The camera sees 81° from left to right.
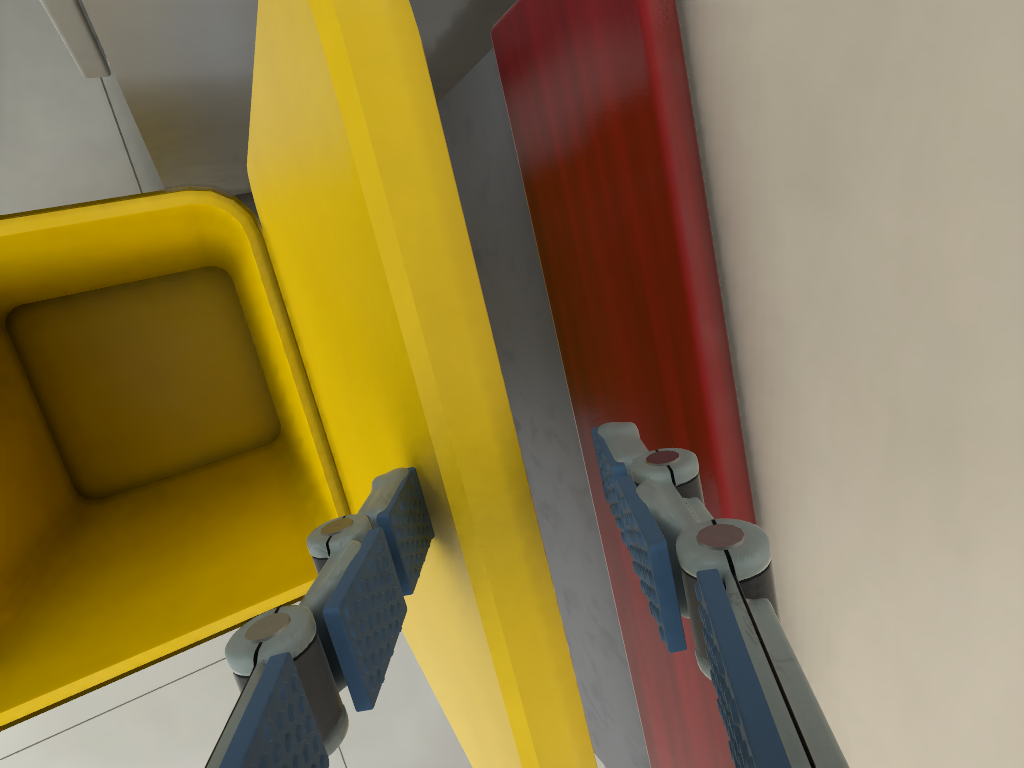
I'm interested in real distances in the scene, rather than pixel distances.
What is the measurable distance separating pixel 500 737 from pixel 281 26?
0.737 feet

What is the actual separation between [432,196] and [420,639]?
0.252 meters

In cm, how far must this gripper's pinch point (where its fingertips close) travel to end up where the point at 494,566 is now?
1.5

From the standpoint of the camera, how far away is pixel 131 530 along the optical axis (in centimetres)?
71.1

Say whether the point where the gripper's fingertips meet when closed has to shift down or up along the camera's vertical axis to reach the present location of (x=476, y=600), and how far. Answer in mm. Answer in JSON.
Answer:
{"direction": "down", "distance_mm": 24}

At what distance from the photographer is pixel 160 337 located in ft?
2.959

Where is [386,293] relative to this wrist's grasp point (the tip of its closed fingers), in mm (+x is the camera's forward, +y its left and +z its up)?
(-16, 31, 58)

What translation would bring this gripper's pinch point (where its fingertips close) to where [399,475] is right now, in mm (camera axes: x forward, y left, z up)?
(11, 33, 9)

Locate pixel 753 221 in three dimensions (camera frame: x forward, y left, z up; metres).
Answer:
(0.261, -0.106, 0.071)

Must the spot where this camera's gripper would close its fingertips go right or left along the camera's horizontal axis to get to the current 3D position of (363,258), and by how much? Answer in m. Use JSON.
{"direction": "left", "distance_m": 0.040}

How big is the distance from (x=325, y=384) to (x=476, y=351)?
23.4 centimetres

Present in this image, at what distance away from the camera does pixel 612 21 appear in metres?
0.269

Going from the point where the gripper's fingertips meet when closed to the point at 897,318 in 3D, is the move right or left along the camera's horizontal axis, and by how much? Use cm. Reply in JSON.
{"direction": "right", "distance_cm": 14.1}

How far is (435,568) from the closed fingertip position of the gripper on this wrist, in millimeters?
57

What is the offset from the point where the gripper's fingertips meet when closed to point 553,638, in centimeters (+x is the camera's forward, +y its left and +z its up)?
(0.6, -1.3, -3.8)

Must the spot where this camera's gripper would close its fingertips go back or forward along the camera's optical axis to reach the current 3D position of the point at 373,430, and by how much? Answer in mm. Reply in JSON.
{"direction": "forward", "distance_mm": 75}

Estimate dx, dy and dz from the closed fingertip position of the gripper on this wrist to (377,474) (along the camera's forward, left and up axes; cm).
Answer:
(10.5, 6.1, -0.5)

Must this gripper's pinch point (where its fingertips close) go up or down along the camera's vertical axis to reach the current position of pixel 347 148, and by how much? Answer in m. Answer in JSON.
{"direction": "up", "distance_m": 0.091}

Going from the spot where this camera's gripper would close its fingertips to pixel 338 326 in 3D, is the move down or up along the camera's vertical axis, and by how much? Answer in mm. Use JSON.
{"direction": "up", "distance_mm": 59}

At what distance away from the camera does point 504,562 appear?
6.41 inches
